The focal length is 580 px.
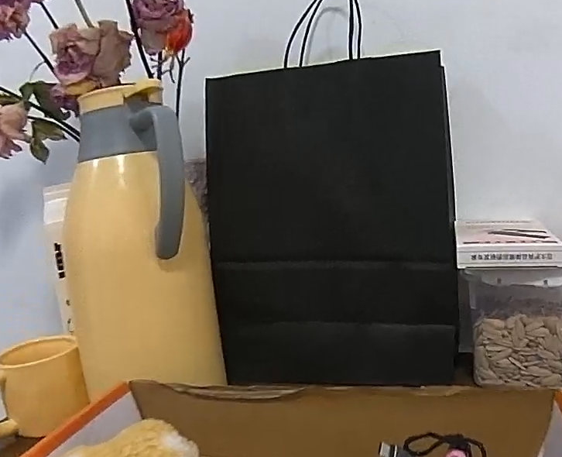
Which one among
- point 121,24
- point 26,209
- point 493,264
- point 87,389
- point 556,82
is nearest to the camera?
point 493,264

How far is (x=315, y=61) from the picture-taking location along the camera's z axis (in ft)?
2.178

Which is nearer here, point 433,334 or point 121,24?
point 433,334

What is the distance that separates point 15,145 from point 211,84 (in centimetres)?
22.2

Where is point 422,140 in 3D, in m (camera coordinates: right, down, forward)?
(0.128, -0.084, 0.521)

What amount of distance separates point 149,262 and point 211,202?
0.489ft

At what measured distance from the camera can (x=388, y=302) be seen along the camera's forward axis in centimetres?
55.1

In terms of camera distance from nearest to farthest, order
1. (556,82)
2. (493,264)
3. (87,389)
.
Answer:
1. (493,264)
2. (87,389)
3. (556,82)

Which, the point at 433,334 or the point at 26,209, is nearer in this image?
the point at 433,334

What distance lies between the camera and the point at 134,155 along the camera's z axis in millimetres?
493

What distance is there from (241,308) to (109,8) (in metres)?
0.469

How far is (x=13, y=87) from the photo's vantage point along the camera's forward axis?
0.821m

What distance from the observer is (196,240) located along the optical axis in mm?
515

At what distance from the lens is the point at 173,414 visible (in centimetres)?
42.7

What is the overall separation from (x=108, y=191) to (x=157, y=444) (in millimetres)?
251

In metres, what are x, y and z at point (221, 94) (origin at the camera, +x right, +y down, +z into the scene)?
(-0.065, -0.145, 0.604)

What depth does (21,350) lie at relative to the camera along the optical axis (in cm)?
56.1

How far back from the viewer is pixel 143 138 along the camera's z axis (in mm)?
499

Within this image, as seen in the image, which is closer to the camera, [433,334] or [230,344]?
[433,334]

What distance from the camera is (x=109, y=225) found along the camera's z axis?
48.1 centimetres

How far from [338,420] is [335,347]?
189 mm

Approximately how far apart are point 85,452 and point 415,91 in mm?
408

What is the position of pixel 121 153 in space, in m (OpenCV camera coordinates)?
(-0.140, -0.069, 0.493)
